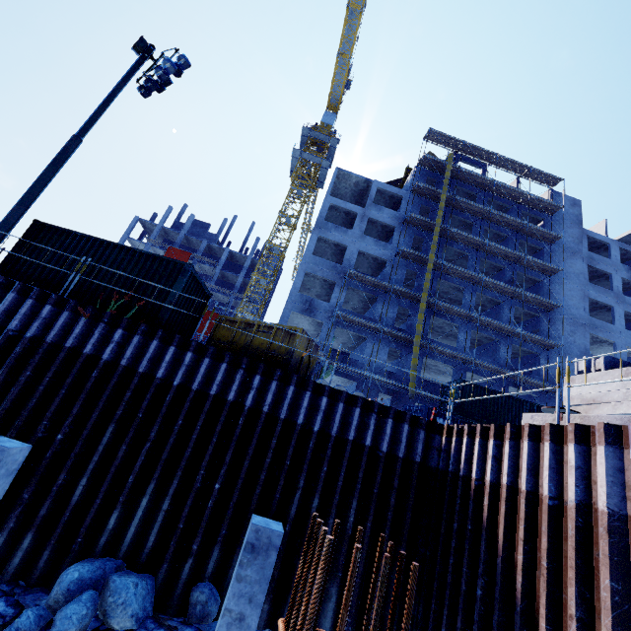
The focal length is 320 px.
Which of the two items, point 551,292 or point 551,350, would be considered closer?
point 551,350

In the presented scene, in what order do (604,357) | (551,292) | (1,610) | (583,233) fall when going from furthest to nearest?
(583,233), (551,292), (604,357), (1,610)

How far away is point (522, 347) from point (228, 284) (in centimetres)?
4480

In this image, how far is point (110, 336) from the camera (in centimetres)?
873

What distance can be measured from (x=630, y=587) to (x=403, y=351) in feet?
76.0

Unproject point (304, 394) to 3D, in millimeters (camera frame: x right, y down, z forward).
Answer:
(-323, 2258, 8977)

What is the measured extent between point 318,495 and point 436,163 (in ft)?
115

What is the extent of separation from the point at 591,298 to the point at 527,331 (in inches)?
364

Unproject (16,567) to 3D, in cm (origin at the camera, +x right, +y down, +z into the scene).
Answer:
(-644, 542, 679)

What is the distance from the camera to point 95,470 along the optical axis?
7.62 m

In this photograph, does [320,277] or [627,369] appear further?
[320,277]

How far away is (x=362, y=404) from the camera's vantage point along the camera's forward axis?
9.16 m

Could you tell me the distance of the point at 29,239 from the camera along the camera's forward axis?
11000 millimetres

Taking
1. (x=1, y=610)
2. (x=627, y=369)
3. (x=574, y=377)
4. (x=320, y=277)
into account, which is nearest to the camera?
(x=1, y=610)

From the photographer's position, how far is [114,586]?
6.33 m

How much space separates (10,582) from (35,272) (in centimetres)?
856

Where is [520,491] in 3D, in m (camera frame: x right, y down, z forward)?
(4.02, 3.46, 6.20)

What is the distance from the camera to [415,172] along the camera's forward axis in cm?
3369

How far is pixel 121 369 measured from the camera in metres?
8.39

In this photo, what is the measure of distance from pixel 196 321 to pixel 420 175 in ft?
101

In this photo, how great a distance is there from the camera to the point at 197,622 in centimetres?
666

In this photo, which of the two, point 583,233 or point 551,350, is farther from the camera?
point 583,233

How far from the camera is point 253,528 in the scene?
222 inches
